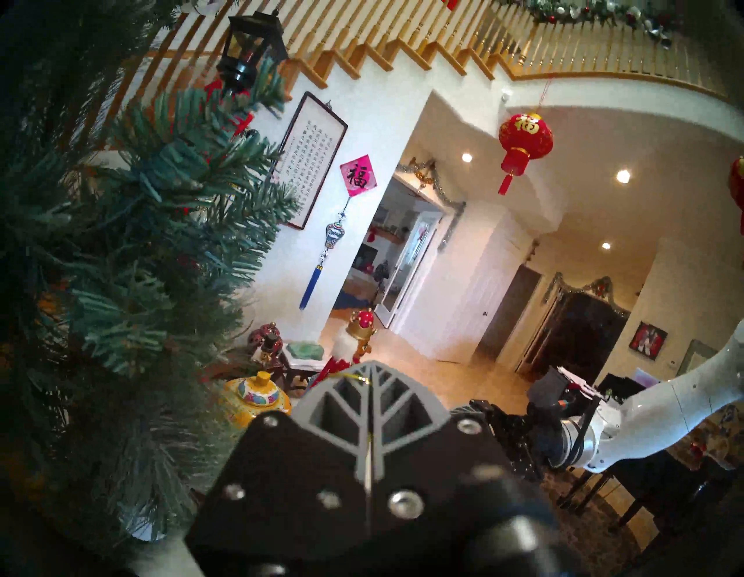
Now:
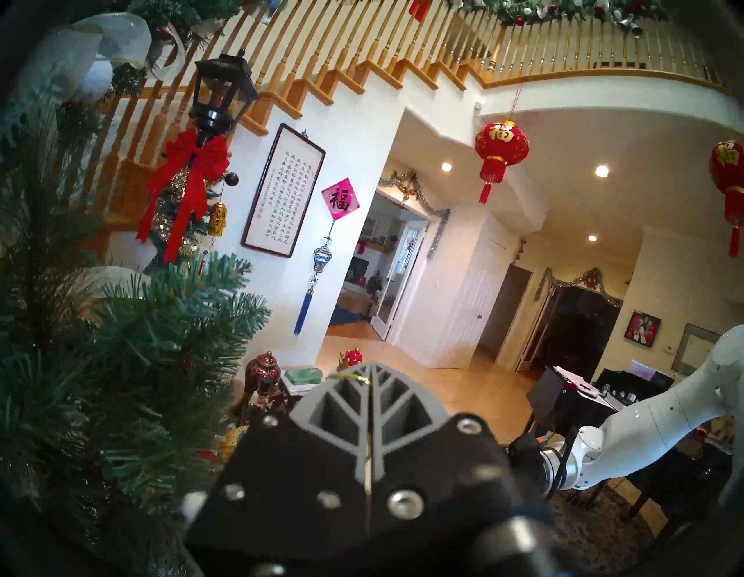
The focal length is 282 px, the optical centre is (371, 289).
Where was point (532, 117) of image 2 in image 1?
[559, 113]
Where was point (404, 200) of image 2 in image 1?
[420, 188]
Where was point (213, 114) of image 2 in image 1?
[241, 68]
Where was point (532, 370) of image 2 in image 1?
[531, 373]
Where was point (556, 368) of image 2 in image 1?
[560, 368]
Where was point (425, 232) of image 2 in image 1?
[439, 223]
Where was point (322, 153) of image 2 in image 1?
[344, 126]
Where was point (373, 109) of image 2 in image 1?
[399, 88]
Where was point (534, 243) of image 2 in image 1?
[547, 246]
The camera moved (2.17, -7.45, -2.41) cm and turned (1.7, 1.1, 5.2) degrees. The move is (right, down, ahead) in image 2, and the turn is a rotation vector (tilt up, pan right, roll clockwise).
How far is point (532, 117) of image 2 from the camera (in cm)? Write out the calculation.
Match in image 1: (559, 113)
Lens distortion: too large to triangulate
Depth by eye ≈ 196.8 cm
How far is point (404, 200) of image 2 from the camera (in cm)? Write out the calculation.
Match in image 1: (420, 188)
Lens distortion: small
Corrected for the turn = (420, 188) rotated by (-1.7, -1.1, -5.2) degrees = (405, 194)
Shift in y = 194 − 200 = -6 px, too small to triangulate
Depth by eye ≈ 370.9 cm
